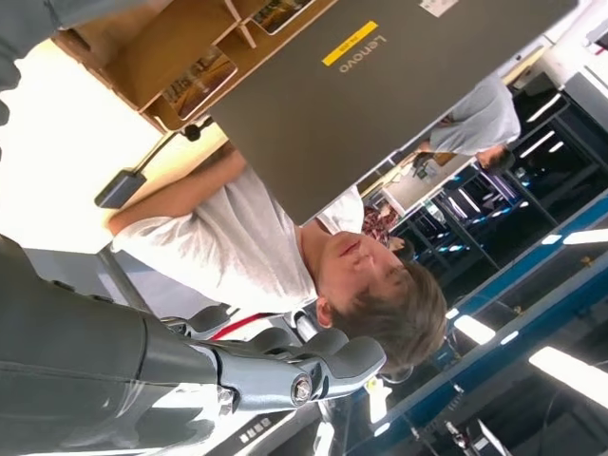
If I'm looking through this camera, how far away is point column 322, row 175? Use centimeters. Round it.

45

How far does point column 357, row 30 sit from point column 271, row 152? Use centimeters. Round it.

17

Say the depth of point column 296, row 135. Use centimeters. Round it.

47

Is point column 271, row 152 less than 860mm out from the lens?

yep

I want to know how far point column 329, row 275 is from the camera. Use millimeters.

729

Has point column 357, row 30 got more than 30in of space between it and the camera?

nope

